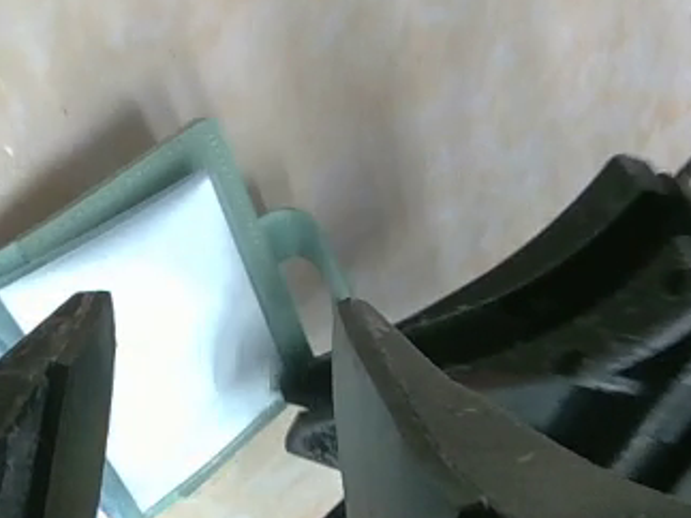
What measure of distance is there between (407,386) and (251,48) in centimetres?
18.0

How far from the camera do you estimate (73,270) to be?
218mm

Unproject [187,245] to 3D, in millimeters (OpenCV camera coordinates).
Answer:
(-41, -4, 233)

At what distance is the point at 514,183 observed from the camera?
0.389 metres

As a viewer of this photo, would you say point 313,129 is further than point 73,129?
Yes

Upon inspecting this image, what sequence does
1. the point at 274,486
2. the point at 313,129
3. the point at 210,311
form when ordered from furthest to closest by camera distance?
1. the point at 274,486
2. the point at 313,129
3. the point at 210,311

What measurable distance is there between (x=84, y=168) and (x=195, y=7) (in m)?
0.054

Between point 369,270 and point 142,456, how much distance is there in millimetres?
111

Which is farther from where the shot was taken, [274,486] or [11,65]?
[274,486]

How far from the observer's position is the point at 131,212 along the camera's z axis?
0.222 meters

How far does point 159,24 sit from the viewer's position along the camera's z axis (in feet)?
0.784

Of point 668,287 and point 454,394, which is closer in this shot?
point 454,394

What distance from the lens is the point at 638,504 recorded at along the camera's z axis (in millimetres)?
74

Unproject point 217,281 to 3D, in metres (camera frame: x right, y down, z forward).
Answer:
(-0.035, 0.006, 0.246)

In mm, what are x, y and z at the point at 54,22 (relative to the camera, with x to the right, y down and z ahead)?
(-71, -58, 216)

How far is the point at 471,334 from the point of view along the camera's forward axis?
27.5 cm

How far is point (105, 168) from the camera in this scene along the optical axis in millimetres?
237

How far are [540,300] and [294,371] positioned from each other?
0.075 metres

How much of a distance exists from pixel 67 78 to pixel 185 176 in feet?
0.132

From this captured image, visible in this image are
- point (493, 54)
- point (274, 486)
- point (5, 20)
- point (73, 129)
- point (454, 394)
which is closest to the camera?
point (454, 394)

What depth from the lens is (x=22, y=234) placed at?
220 mm

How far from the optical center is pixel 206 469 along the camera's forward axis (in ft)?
0.915

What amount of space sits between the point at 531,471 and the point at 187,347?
17.6 centimetres
